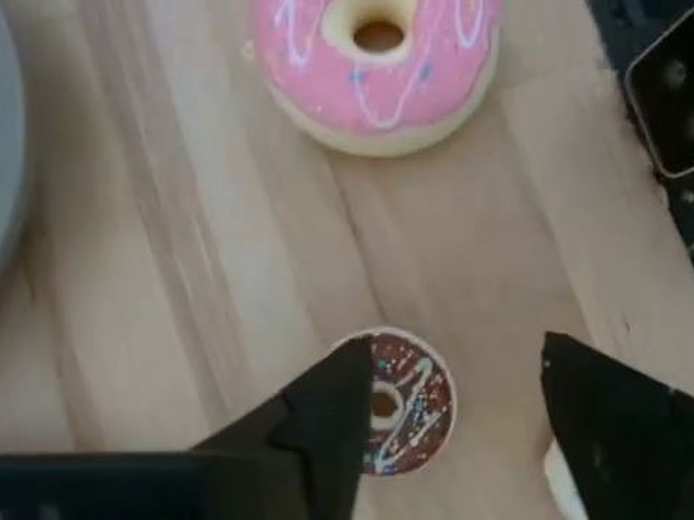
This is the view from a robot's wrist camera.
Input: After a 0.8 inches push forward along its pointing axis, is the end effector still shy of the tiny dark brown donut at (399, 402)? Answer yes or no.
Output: yes
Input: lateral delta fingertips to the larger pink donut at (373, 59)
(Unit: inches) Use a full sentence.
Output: With respect to the gripper tips, the lateral displacement of the larger pink donut at (373, 59) is 0.9 inches left.
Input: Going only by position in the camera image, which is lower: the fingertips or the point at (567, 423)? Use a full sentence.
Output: The point at (567, 423) is lower in the camera image.
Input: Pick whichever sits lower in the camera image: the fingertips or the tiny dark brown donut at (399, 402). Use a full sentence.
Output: The tiny dark brown donut at (399, 402) is lower in the camera image.
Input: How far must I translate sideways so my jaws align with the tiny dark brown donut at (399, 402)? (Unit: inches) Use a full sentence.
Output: Laterally, the tiny dark brown donut at (399, 402) lies away from the gripper tips by 0.5 inches left.
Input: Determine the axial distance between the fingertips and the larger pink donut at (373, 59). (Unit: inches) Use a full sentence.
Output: Ignoring sideways offset, the larger pink donut at (373, 59) is ahead of the fingertips along the tool axis by 2.7 inches.
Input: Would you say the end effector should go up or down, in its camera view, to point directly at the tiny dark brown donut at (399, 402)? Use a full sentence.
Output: From the wrist cam's viewpoint, getting the tool on the tiny dark brown donut at (399, 402) means going down.
